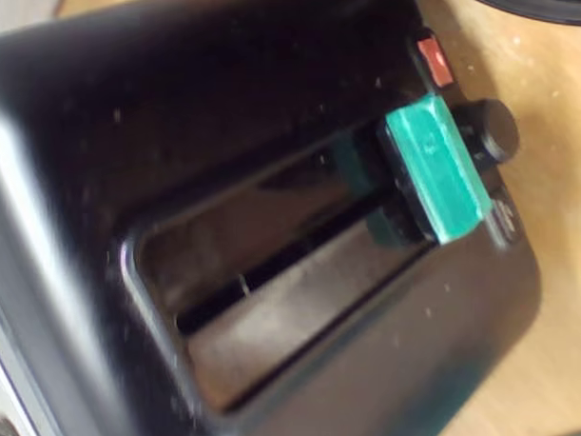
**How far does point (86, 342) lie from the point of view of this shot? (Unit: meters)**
It's 0.241 m away.

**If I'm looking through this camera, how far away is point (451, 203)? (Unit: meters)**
0.322 m, roughly.

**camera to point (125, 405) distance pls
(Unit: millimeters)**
Estimated at 242 mm.

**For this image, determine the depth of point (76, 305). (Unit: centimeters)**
It's 23.9 cm away.

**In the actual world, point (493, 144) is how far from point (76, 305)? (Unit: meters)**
Around 0.221 m, point to point.

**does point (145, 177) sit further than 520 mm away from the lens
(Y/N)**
N

